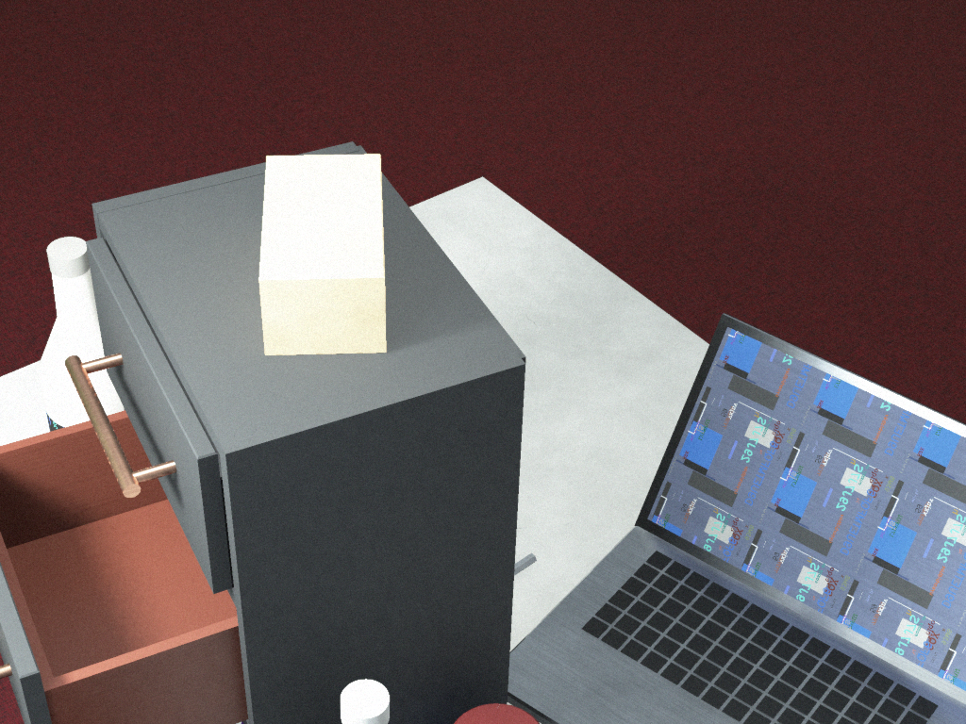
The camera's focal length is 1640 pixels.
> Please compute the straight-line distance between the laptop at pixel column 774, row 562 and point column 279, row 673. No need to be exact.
Close to 0.5 m.
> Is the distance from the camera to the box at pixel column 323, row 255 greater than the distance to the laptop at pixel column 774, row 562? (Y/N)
N
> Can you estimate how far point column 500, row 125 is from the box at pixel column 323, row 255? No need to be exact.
About 2.3 m, straight-line.
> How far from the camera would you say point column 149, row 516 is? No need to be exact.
Approximately 1.2 m.
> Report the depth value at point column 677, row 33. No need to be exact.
It's roughly 3.5 m from the lens.
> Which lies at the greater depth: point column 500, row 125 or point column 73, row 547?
Point column 500, row 125, I'd say.
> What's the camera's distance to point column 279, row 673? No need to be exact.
Estimated at 1.1 m.
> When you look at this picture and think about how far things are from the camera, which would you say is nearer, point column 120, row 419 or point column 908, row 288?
Point column 120, row 419, I think.
